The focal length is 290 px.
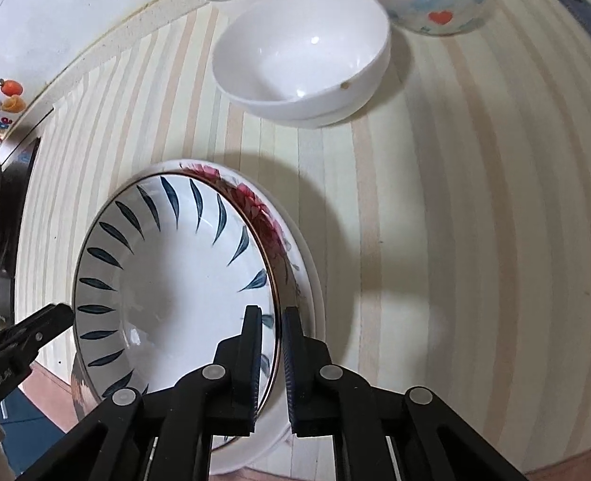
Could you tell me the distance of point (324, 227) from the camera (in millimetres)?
174

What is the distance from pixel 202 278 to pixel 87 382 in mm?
138

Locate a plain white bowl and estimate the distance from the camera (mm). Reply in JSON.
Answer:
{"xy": [300, 56], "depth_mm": 186}

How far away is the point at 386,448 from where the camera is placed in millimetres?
48

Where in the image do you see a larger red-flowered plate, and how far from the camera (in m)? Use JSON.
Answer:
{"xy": [272, 213], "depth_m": 0.141}

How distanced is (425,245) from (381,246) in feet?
0.086

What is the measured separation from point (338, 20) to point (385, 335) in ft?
0.666

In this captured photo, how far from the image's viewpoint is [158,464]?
0.039m

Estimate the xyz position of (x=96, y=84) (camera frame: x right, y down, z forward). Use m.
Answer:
(-0.297, -0.240, 0.316)

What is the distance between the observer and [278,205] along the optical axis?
14.8cm

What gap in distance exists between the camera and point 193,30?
0.256 meters

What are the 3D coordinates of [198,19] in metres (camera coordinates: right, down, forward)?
(-0.109, -0.265, 0.258)

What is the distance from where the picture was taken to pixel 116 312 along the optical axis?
18.7 centimetres

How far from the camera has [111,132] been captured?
10.60 inches

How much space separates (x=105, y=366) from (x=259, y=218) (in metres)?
0.170

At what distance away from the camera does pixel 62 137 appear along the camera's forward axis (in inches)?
12.82

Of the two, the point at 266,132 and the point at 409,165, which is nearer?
the point at 409,165

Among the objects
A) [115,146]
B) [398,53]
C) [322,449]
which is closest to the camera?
[322,449]

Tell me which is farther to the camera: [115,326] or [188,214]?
[115,326]
